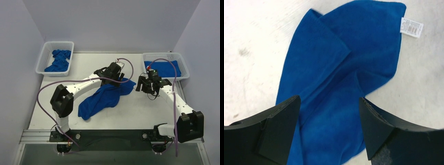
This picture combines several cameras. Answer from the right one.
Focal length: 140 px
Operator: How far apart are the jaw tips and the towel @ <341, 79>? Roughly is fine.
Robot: I estimate 0.10 m.
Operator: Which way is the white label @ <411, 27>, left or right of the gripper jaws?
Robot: right
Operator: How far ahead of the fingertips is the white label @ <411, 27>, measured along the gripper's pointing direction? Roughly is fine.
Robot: Around 0.15 m forward.
